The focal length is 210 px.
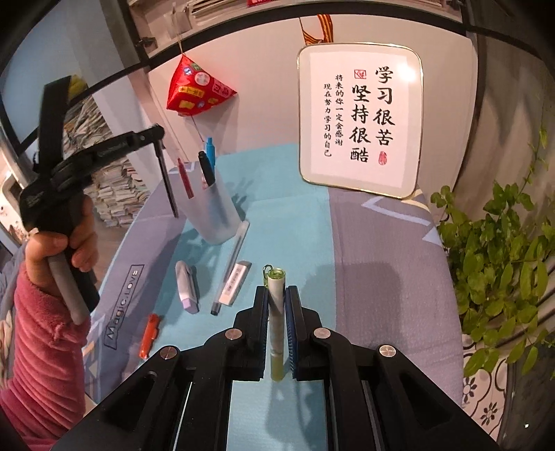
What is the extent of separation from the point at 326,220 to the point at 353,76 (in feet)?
0.739

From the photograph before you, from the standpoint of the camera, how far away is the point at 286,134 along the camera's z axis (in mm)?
636

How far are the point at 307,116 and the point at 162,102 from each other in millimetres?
586

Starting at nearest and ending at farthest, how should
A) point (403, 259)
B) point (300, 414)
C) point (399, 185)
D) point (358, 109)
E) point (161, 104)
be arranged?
1. point (300, 414)
2. point (403, 259)
3. point (358, 109)
4. point (399, 185)
5. point (161, 104)

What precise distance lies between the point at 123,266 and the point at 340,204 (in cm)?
40.9

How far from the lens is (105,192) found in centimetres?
107.5

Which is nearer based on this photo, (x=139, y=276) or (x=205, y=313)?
(x=205, y=313)

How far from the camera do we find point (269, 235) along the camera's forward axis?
0.304 metres

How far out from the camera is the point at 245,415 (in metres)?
0.161

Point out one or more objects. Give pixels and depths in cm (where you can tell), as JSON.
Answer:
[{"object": "plant", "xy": [503, 242]}, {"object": "green cap", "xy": [277, 274], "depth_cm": 12.4}, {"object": "lilac correction tape", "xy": [186, 286], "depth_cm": 25.4}, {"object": "framed calligraphy board", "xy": [361, 117], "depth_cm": 26.0}, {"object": "white eraser", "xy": [235, 283], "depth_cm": 25.6}, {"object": "frosted pen cup", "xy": [219, 214], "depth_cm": 28.8}]

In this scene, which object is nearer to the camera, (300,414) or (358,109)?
(300,414)

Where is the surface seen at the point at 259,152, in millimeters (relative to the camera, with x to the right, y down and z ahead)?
(-37, -194, 463)

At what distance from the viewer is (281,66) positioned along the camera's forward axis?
1.480 feet

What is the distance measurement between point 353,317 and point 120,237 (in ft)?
5.502

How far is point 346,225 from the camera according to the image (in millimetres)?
284

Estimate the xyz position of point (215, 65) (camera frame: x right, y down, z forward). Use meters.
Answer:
(-0.176, -0.500, 0.457)

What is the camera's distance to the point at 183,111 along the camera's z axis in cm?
47.2

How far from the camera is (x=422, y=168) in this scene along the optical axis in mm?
615
